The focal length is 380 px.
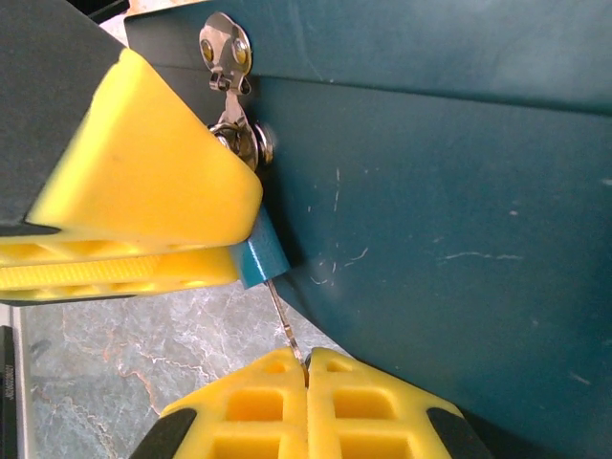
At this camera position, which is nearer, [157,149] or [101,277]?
[157,149]

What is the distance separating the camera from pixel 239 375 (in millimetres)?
77

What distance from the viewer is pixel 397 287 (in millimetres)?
65

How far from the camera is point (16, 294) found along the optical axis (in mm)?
91

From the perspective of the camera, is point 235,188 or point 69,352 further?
point 69,352

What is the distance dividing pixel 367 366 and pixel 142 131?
6.4 cm

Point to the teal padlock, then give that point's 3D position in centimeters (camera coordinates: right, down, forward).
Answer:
(260, 258), at (-1.1, 0.7, 8.6)

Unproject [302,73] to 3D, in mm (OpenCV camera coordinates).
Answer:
(-1, -26, 63)

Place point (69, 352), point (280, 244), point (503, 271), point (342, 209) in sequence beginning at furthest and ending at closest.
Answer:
point (69, 352) > point (280, 244) > point (342, 209) > point (503, 271)

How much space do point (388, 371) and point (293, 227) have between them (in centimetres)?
3.7

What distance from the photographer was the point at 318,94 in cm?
6.2

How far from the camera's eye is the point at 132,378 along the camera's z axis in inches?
10.42

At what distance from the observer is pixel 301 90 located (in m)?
0.07

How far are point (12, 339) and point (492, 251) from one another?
20.03 inches

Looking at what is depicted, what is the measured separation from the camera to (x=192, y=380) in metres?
0.23

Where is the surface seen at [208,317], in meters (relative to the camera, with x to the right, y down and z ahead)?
(-0.068, 0.062, 0.251)

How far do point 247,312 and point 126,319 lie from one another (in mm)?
133

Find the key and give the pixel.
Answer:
(283, 320)

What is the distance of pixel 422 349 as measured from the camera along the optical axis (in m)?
0.07
